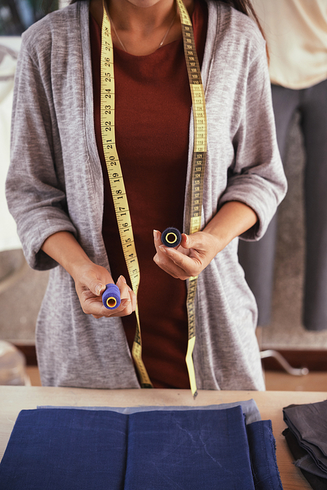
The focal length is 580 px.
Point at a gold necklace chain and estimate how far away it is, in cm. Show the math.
Position in the image: (159, 43)
Edges: (116, 35), (171, 28)
Size in pixels = sqrt((171 - 116)**2 + (35 - 28)**2) = 55 px
Physical size ~ 8.9 cm
Depth = focal length * physical size / size in pixels = 580 * 8.9 / 55 = 93.9 cm
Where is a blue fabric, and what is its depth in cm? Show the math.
Position in the image: (246, 408)
Edges: (40, 406), (258, 410)
Size in pixels = sqrt((258 - 40)**2 + (410 - 406)**2) = 218 px
Physical size ~ 31.6 cm
Depth = focal length * physical size / size in pixels = 580 * 31.6 / 218 = 84.1 cm
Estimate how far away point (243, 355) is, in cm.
98.9
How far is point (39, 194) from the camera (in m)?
0.95
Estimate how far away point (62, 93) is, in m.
0.90
